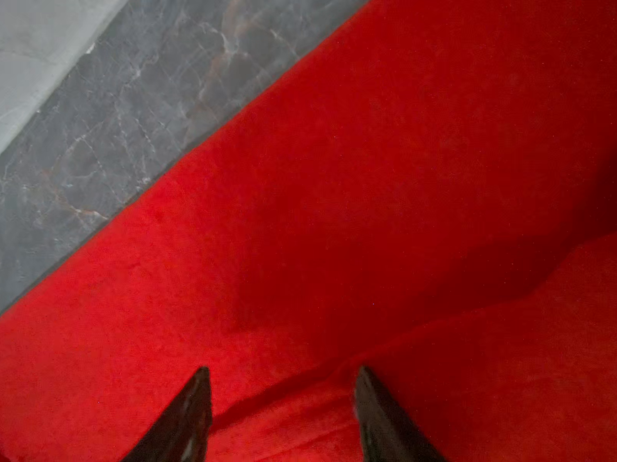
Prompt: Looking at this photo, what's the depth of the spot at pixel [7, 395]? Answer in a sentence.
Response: The range from the camera to the spot at pixel [7, 395] is 18.1 cm.

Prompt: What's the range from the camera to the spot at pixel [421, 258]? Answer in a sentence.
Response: In camera coordinates, the spot at pixel [421, 258] has a depth of 9.1 cm.

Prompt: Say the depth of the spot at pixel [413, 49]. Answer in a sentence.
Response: In this image, the depth of the spot at pixel [413, 49] is roughly 9.0 cm.

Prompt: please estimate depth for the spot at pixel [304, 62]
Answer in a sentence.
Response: The spot at pixel [304, 62] is at a depth of 10.2 cm.

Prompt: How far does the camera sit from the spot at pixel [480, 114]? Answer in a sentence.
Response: Seen from the camera, the spot at pixel [480, 114] lies at a depth of 8.4 cm.

